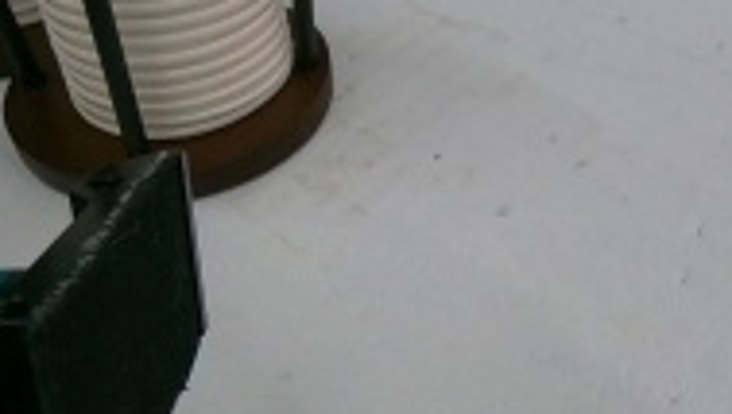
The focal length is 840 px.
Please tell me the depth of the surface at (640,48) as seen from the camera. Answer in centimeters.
30.1
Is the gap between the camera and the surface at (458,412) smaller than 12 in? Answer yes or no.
yes
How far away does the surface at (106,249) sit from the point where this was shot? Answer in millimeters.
85
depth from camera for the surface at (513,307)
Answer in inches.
8.6
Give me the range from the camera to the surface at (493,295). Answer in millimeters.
221
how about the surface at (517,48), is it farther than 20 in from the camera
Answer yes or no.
no
